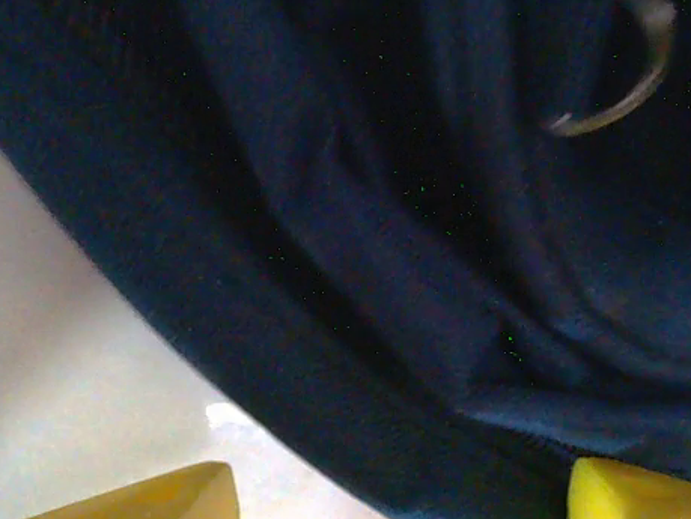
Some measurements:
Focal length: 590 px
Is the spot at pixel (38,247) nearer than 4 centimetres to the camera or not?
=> no
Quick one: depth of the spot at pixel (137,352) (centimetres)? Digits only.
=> 9.5
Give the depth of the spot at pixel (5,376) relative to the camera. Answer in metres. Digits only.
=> 0.089
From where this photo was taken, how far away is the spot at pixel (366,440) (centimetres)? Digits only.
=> 8.9
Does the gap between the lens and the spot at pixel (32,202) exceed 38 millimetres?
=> yes
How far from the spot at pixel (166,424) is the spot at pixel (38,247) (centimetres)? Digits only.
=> 3.5
